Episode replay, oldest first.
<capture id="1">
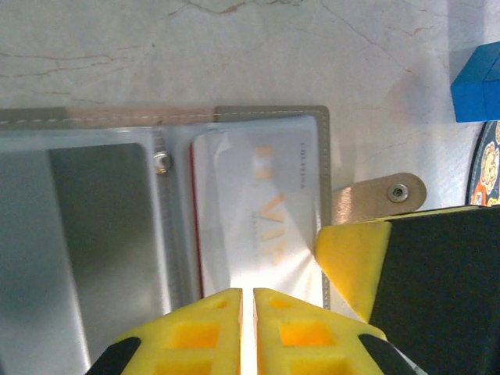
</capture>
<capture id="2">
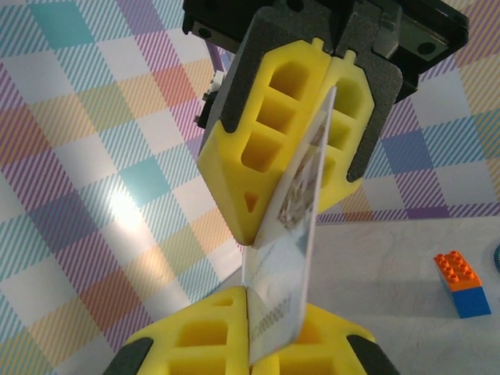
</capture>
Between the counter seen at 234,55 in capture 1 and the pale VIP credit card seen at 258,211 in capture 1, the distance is 57 mm.
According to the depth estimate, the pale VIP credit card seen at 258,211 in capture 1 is 117 mm from the camera.
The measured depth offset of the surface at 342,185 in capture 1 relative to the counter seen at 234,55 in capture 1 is 47 mm.
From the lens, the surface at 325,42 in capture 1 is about 134 mm away.
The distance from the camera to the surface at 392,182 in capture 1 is 144 mm.
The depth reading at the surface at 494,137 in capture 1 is 292 mm.
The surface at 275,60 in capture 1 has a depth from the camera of 118 mm.
